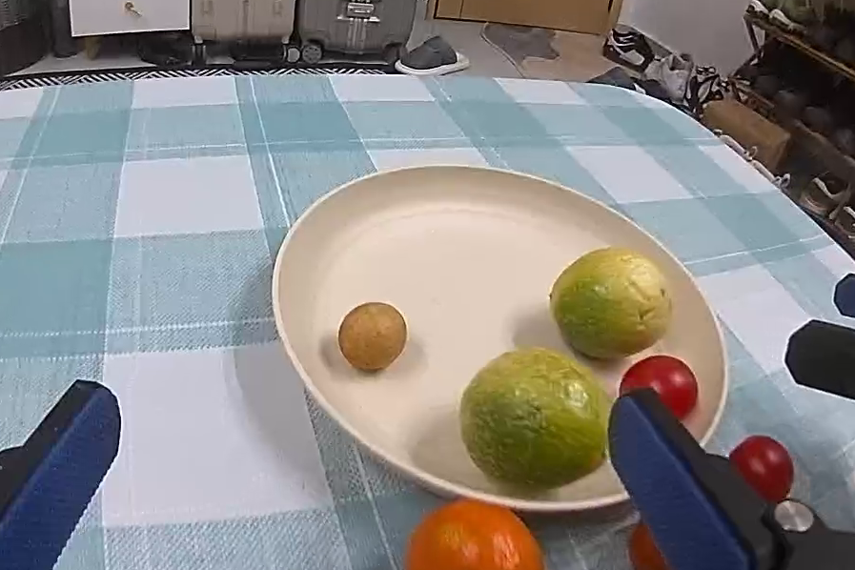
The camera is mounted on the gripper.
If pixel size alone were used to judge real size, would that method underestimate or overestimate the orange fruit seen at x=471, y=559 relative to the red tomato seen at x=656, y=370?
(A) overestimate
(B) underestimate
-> A
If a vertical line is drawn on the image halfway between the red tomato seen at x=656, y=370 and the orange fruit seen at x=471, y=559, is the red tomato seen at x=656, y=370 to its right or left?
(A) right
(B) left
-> A
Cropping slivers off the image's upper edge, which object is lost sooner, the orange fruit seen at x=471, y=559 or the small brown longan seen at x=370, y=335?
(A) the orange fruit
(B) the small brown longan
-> B
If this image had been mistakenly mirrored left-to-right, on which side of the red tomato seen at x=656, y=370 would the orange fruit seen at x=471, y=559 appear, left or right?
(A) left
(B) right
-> B
